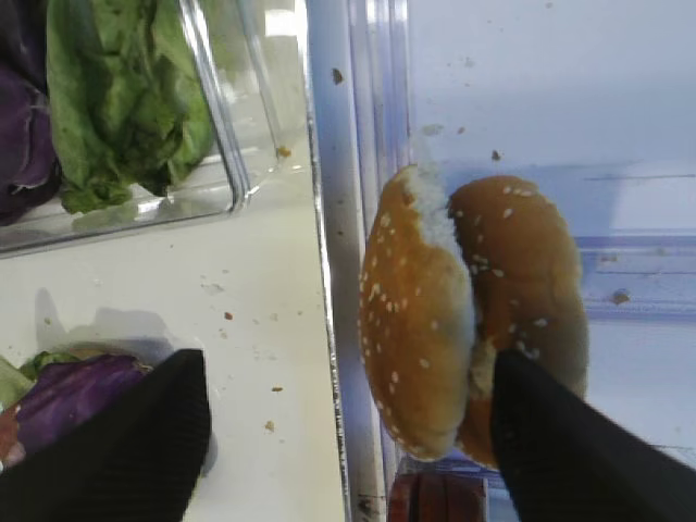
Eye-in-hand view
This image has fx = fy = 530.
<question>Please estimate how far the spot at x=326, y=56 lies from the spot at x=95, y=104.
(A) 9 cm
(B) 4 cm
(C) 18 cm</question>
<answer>(A) 9 cm</answer>
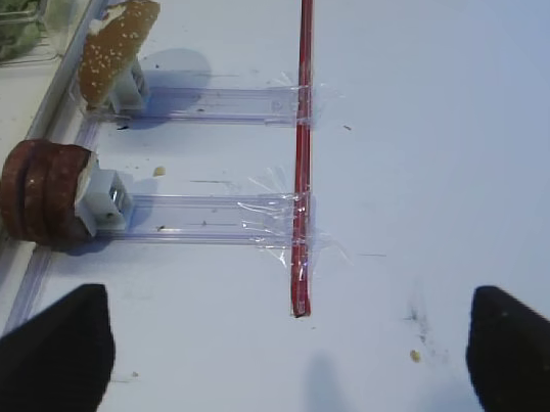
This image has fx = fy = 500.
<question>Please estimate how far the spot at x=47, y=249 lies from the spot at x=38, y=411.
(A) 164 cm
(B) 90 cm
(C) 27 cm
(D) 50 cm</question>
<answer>(C) 27 cm</answer>
